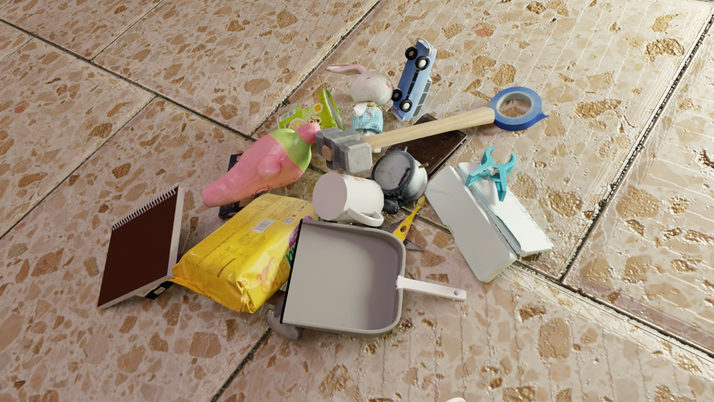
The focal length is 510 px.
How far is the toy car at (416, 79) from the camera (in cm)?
95.1
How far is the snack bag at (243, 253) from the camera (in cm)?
80.9
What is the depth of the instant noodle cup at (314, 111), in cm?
98.8
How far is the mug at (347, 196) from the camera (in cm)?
80.8
